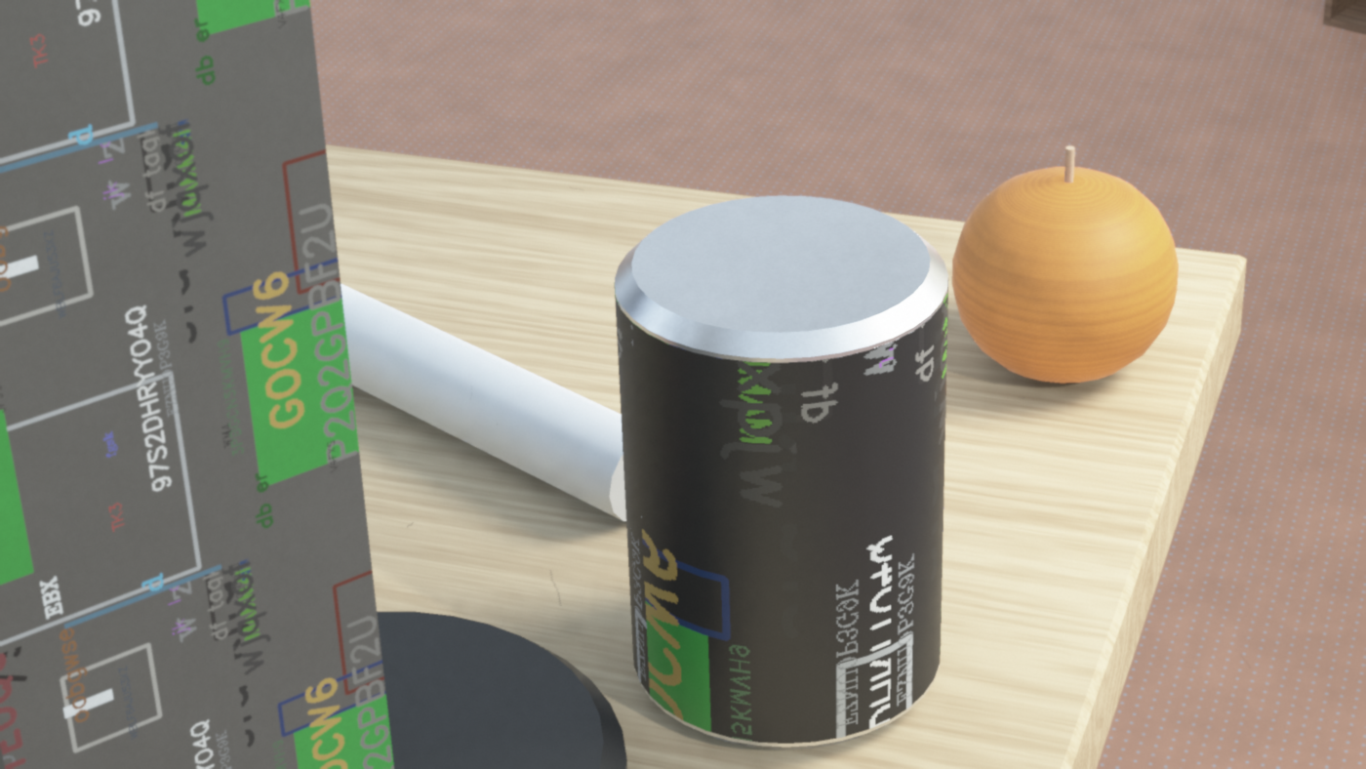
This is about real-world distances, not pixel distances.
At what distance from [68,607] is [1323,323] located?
179.2cm

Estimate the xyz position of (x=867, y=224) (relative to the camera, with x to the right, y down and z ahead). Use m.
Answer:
(0.042, -0.036, 0.589)

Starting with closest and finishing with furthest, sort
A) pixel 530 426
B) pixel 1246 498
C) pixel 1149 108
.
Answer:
pixel 530 426
pixel 1246 498
pixel 1149 108

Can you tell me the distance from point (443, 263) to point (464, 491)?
136mm

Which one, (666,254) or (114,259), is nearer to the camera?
(114,259)

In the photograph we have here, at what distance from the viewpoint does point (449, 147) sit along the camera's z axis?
2.355 m

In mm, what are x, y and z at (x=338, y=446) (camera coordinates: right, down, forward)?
(-45, 8, 338)

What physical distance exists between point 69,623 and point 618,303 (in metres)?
0.259

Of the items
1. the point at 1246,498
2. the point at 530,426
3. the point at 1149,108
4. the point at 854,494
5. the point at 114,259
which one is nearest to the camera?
the point at 114,259

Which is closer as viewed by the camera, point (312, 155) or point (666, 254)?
point (312, 155)

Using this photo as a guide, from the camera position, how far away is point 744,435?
1.823 feet

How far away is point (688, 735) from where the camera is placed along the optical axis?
0.607 meters

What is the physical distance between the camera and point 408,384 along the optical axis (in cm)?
72.1

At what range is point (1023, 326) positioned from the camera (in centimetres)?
71.5

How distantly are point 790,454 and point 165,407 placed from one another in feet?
0.828

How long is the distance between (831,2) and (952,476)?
1.975m

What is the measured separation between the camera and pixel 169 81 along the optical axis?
30.2cm

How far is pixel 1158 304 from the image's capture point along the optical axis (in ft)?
2.359

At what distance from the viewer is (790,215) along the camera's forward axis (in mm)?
595

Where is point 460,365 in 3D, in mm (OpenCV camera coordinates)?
(-61, -5, 713)

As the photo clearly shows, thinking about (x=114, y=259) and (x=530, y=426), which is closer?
(x=114, y=259)

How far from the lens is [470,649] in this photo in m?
0.609

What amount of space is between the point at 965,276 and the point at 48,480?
1.453 feet
